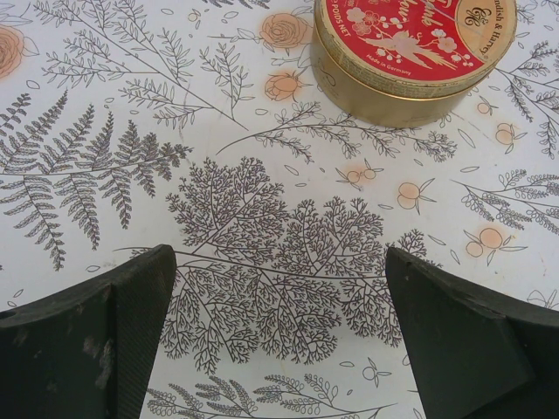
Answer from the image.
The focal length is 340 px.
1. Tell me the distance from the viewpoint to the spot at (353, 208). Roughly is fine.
180 mm
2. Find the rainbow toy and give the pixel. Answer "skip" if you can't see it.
skip
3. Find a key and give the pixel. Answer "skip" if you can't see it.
skip
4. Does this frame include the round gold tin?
yes
